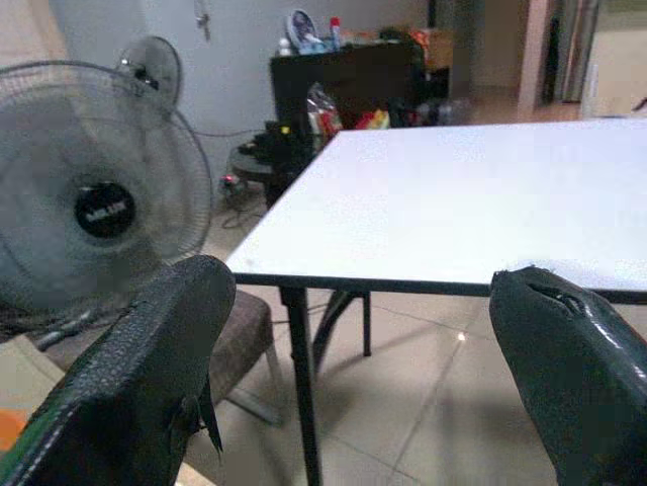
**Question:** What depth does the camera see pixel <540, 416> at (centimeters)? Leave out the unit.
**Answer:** 7.8

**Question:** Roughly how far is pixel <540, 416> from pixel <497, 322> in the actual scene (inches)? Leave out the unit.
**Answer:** 0.9

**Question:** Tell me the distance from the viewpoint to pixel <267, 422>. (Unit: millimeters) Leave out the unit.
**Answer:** 1021

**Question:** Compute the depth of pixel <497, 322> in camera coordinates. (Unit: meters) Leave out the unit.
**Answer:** 0.097

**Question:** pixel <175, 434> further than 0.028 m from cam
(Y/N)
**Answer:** Y.

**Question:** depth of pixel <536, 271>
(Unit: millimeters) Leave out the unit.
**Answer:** 89

